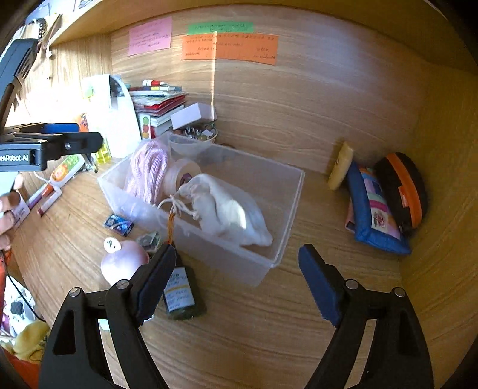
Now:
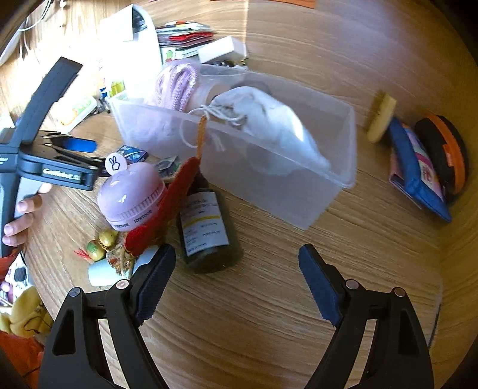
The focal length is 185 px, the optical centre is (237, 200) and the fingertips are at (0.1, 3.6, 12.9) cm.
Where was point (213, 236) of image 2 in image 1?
[184, 299]
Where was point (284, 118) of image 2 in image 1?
[230, 211]
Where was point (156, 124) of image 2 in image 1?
[137, 206]
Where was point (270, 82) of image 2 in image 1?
[232, 155]
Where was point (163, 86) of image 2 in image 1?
[140, 166]
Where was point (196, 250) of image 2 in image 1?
[174, 308]
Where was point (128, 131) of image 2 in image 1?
[115, 205]
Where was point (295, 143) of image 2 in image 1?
[239, 231]
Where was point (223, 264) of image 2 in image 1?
[193, 314]
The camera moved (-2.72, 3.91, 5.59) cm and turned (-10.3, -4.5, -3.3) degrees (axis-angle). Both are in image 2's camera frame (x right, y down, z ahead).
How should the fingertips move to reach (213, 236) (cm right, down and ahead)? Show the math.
In image 1: (184, 299)
Lens distortion: too large to triangulate
Estimated depth ~ 11.5 cm
Right of the camera = (x - centre x) * depth / focal length = (213 - 237) * 11.5 / 185 = -1.5 cm
Down from the camera = (y - centre y) * depth / focal length = (236 - 200) * 11.5 / 185 = 2.2 cm
Offset = (right, down, depth) - fingertips = (-1.5, 2.2, 11.5) - (0.1, 3.6, 12.9) = (-1.6, -1.4, -1.4) cm
Would the fingertips close on that exact spot? maybe
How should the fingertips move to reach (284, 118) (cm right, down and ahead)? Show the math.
In image 1: (230, 211)
Lens distortion: too large to triangulate
Estimated depth ~ 12.2 cm
Right of the camera ~ 3.4 cm
Down from the camera ~ -6.0 cm
Offset = (right, down, depth) - fingertips = (3.4, -6.0, 12.2) - (0.1, 3.6, 12.9) = (3.3, -9.6, -0.7) cm
Would the fingertips close on that exact spot? no
